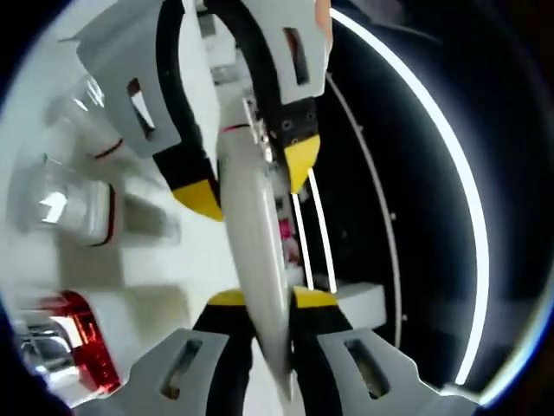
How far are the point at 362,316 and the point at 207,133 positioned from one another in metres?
3.16

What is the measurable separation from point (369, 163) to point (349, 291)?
2136 millimetres

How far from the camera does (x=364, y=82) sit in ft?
8.00

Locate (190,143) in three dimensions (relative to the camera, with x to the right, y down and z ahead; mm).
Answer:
(-37, -28, 72)

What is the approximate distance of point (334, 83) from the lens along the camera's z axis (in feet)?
10.47

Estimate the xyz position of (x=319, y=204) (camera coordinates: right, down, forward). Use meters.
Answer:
(1.228, -0.093, 4.884)

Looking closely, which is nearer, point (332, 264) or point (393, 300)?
point (393, 300)

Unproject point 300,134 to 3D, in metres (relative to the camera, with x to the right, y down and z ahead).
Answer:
(0.014, -0.037, 0.089)

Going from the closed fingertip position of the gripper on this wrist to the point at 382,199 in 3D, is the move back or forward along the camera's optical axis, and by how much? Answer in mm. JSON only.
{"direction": "forward", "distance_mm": 2288}

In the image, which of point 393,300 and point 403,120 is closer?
point 403,120

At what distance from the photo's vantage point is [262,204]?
0.231 feet

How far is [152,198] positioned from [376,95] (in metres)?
3.38

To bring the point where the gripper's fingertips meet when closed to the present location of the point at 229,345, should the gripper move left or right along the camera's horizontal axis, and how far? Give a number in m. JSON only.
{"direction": "left", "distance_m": 0.028}

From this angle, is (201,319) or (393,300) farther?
(393,300)

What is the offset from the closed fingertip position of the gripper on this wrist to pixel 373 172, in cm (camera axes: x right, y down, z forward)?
(151.8, -59.0, 238.9)

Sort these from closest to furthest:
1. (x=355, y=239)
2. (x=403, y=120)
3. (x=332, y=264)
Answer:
1. (x=403, y=120)
2. (x=355, y=239)
3. (x=332, y=264)

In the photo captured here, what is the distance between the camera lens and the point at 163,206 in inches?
4.71

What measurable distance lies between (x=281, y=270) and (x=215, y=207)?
5.5 centimetres

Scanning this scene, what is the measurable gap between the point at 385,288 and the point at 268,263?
3.34 meters

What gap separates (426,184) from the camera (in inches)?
70.33

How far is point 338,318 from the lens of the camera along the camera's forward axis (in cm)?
6.7

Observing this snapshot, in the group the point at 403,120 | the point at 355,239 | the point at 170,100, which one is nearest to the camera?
the point at 170,100

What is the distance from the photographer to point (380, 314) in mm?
2346

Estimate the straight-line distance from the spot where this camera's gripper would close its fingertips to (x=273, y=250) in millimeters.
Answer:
70

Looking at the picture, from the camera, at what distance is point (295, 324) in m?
0.07

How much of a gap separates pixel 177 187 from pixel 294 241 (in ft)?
17.72

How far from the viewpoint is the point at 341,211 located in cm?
404.1
